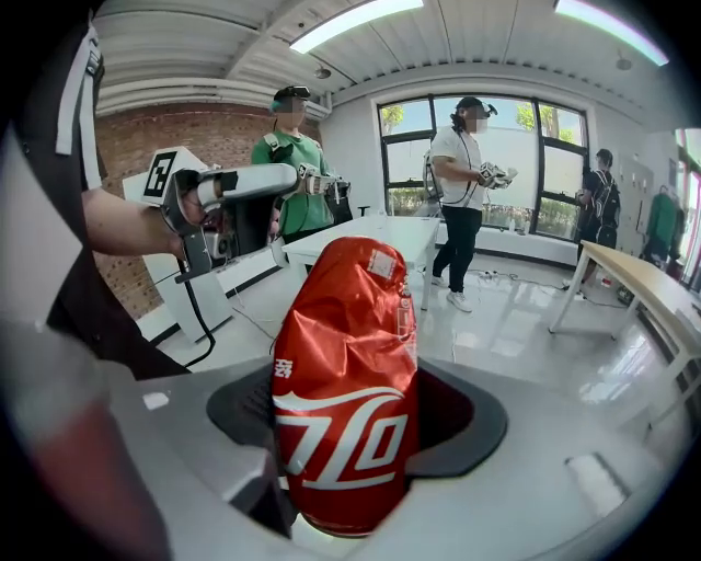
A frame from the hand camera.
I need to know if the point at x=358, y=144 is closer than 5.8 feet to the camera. no
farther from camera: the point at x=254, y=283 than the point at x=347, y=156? no
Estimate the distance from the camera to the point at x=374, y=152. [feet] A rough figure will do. 8
